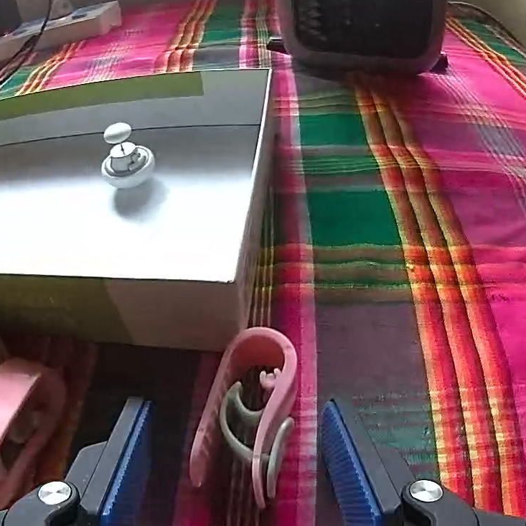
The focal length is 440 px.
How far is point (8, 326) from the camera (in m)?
0.151
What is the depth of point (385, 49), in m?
0.249
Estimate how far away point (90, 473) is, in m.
0.083
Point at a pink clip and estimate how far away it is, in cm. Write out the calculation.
Position in the image: (256, 347)
Edges: (206, 401), (293, 425)
Apparent size = √((293 − 206)² + (425 − 401)²) = 90 px
Real size ≈ 2.5 cm
Depth = focal length × real size ÷ apparent size = 440 × 2.5 ÷ 90 = 12.2 cm
